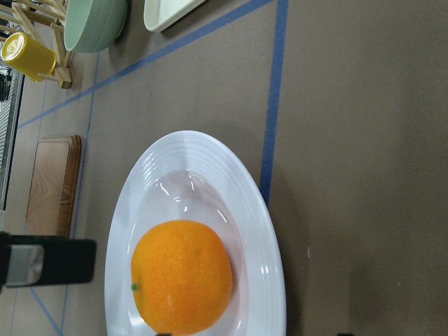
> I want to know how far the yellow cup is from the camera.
59.8 cm
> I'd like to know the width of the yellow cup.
6.5 cm
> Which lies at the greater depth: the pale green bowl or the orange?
the pale green bowl
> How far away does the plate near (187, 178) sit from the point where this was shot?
24.9 cm
